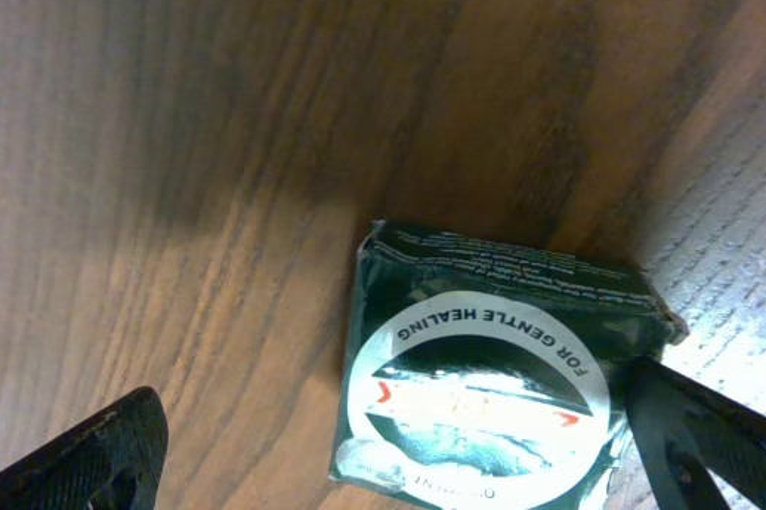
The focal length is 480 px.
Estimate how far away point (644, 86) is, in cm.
9.6
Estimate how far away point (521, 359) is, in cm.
9.6
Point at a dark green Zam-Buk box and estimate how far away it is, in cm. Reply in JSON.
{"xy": [502, 330], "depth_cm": 9.6}
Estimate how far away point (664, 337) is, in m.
0.093
